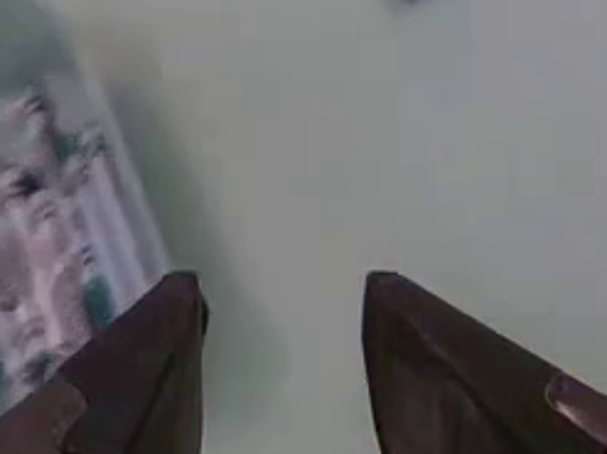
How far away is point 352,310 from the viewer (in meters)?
0.25

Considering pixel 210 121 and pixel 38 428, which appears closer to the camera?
pixel 38 428

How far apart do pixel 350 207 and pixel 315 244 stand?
0.02 metres

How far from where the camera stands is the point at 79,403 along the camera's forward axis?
0.224 ft

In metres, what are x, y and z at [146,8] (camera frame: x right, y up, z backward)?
(-0.058, 0.080, -0.283)

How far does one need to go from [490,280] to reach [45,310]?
0.14 metres

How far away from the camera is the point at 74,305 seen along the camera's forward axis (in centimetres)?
25.0

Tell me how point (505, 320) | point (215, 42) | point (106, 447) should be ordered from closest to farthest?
point (106, 447), point (505, 320), point (215, 42)

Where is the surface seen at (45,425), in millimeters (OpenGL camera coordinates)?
(-21, -16, -64)

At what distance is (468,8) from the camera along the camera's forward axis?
264 mm

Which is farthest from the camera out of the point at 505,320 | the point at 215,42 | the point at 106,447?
the point at 215,42

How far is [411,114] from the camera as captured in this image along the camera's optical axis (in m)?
0.26

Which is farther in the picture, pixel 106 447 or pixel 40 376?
pixel 40 376

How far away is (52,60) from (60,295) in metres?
0.08

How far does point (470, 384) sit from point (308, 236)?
7.05 inches

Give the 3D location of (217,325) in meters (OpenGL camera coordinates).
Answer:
(-0.028, -0.031, -0.251)

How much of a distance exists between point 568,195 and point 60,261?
0.16 m

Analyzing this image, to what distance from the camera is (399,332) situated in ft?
0.30

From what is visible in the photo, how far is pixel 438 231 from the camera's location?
0.814ft

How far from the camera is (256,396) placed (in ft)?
0.80

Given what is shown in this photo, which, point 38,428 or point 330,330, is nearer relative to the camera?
point 38,428

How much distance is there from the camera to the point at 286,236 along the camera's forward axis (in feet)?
0.84
